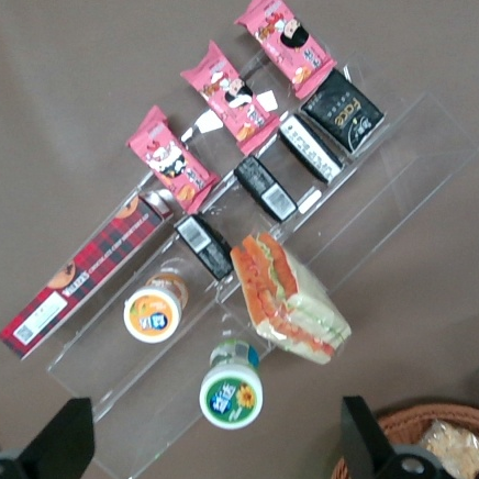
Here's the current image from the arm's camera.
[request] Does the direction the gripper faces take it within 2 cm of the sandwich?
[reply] Nope
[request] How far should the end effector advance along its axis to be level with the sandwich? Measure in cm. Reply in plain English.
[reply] Roughly 17.3 cm ahead of the tips.
